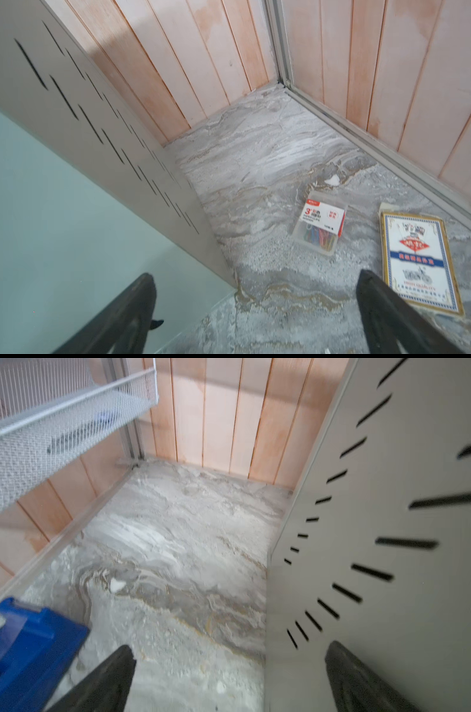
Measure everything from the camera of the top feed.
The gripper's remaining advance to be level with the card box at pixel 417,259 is 3.5 inches.
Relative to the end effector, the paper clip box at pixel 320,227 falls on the right.
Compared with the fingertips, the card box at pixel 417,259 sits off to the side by 6.7 inches right.
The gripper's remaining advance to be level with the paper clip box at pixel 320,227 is 5.3 inches.
